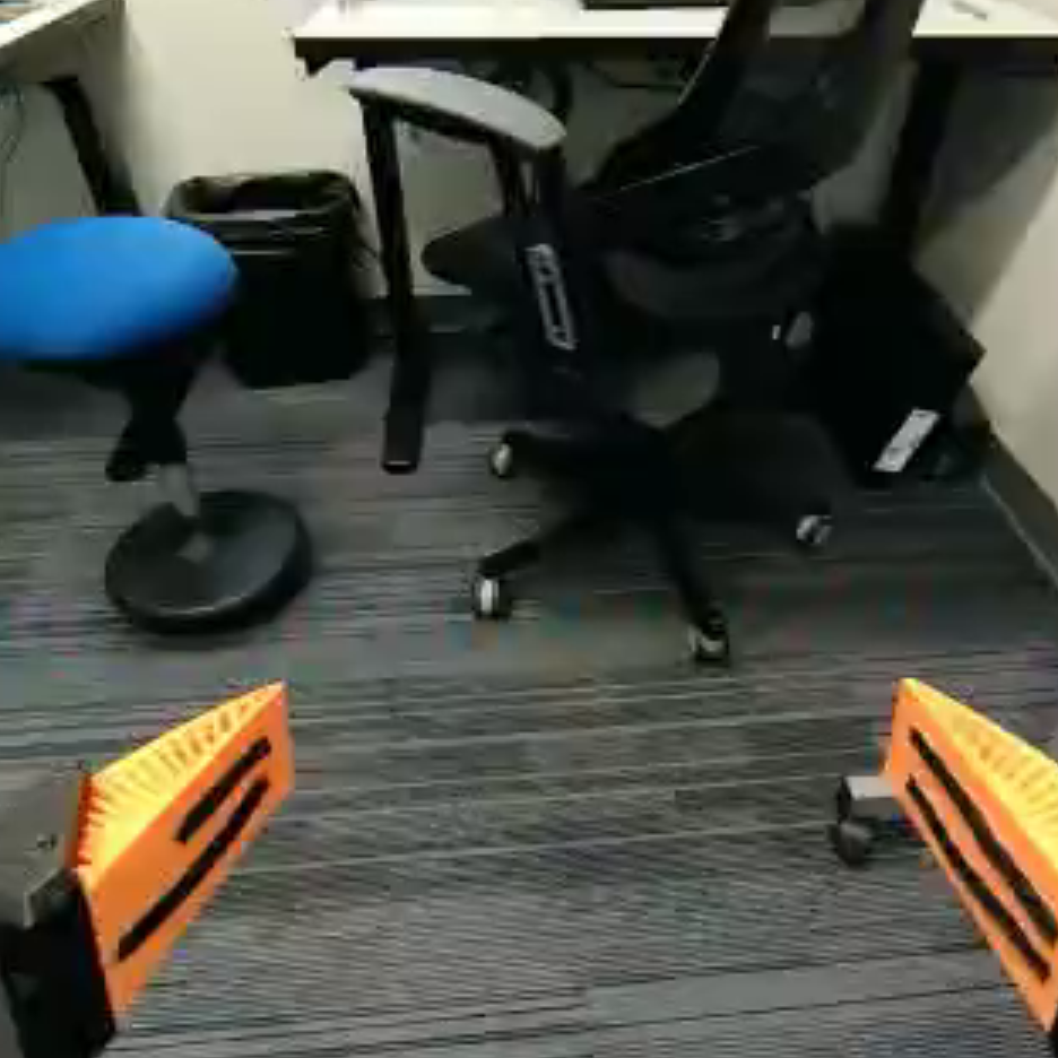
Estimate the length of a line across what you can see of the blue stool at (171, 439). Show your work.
Real span: about 61.4 cm
Opposite edges: (63, 222), (260, 616)
Span in pixels = sqrt((260 - 63)^2 + (616 - 222)^2) = 441 px
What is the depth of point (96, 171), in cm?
151.4
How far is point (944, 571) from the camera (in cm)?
144.1
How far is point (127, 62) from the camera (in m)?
1.635
